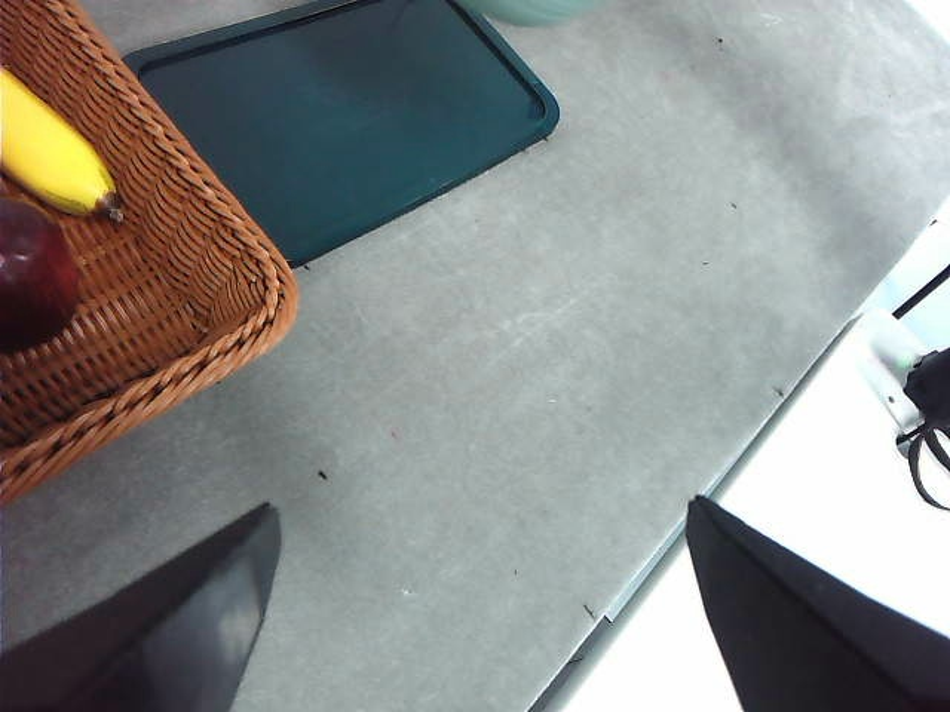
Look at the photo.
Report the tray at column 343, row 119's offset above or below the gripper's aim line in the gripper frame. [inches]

Up: 2.4 in

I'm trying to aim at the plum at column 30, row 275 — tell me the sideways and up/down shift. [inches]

Left: 7.3 in, up: 0.3 in

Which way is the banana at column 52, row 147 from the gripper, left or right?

Left

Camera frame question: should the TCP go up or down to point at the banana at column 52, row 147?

Up

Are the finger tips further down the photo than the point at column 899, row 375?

Yes

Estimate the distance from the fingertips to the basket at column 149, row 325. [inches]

10.8 in

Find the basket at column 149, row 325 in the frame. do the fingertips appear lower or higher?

Lower

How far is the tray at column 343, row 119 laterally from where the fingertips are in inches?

Left: 3.7 in

